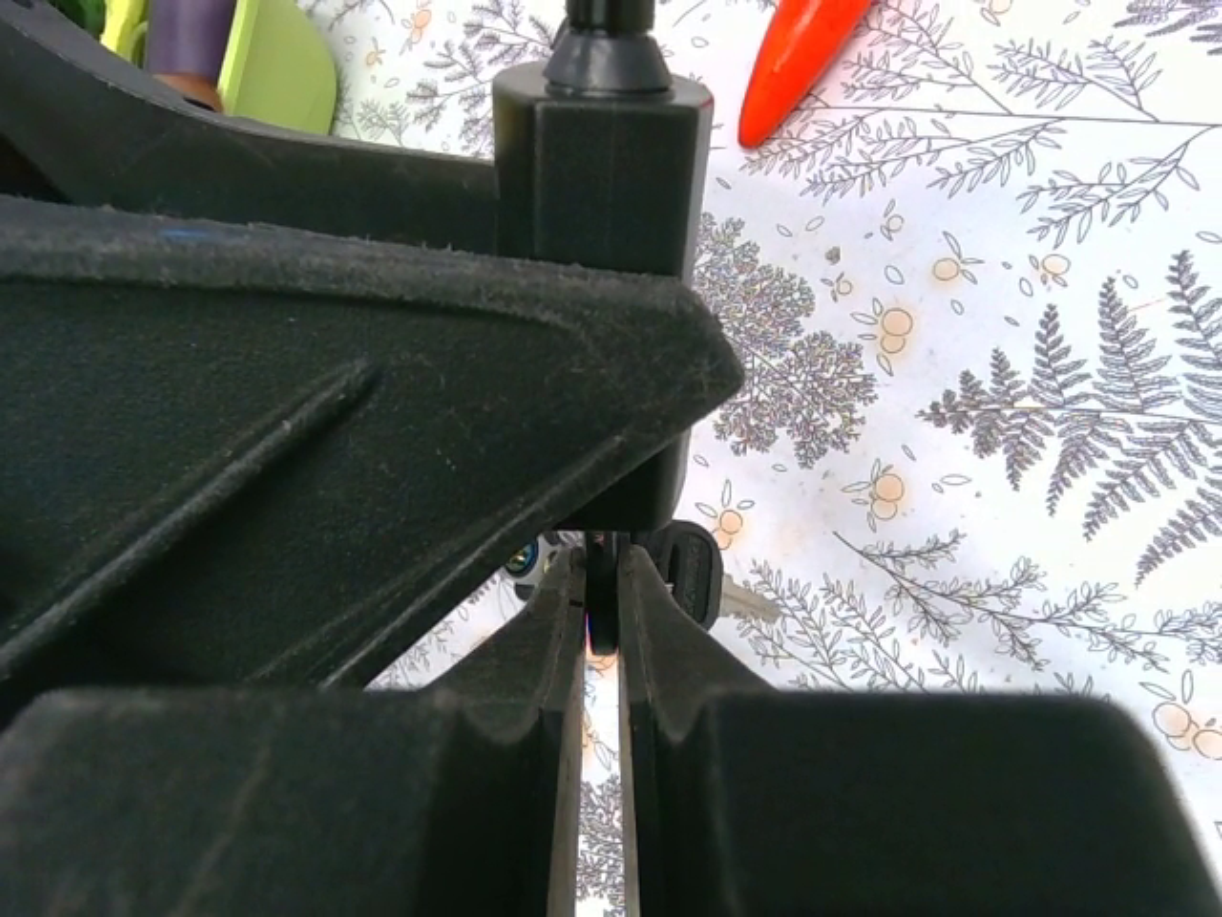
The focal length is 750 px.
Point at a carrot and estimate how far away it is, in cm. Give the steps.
Position in the image: (808, 33)
Opposite edges: (762, 44), (817, 80)
Size in the image = √((817 - 762)² + (80 - 44)²) = 66 px
Actual size ≈ 2.5 cm
Distance from the camera = focal length × actual size / size in the image = 750 × 2.5 / 66 = 28.4 cm
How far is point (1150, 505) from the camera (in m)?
0.225
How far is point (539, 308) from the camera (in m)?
0.070
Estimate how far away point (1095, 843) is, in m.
0.030
